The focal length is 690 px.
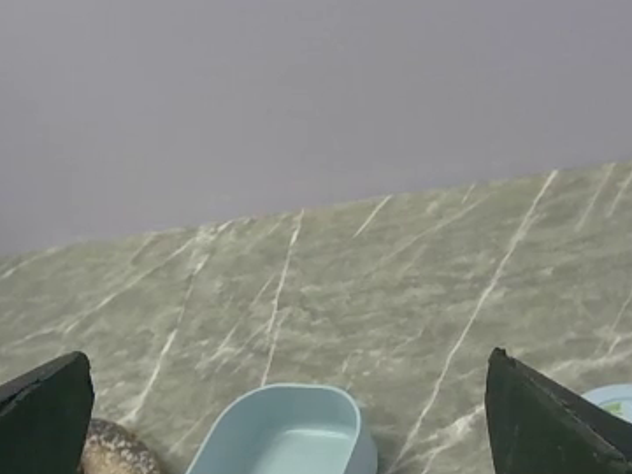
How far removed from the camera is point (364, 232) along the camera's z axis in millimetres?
622

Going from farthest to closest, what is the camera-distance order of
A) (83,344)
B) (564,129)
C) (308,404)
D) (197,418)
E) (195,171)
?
(195,171)
(83,344)
(564,129)
(197,418)
(308,404)

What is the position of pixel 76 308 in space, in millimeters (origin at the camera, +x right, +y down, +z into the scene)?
(-248, 74, 708)

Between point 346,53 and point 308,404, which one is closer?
point 308,404

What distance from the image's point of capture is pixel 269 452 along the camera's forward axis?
1.447 ft

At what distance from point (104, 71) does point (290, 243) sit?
24.8cm

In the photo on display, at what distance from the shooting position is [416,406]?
436 millimetres

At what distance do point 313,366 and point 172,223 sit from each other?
0.333 m

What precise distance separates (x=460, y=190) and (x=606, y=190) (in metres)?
0.124

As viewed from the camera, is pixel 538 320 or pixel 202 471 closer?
pixel 202 471

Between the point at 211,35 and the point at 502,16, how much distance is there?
0.817 feet

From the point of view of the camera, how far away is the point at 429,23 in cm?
55.3

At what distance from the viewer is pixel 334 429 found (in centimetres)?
43.1

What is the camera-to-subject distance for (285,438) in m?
0.444

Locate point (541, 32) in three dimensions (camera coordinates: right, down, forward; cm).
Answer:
(16.9, -15.3, 53.0)

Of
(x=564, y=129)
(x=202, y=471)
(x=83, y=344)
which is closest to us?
(x=202, y=471)

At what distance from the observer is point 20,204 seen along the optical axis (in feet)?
2.747

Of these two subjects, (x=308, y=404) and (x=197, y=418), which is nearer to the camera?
(x=308, y=404)

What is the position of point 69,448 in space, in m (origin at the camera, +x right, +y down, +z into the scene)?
(-0.049, 0.042, 0.132)

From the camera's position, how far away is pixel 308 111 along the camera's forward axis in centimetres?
63.5

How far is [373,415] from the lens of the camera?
0.443 m

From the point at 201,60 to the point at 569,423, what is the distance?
587 mm

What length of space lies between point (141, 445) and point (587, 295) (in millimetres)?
321
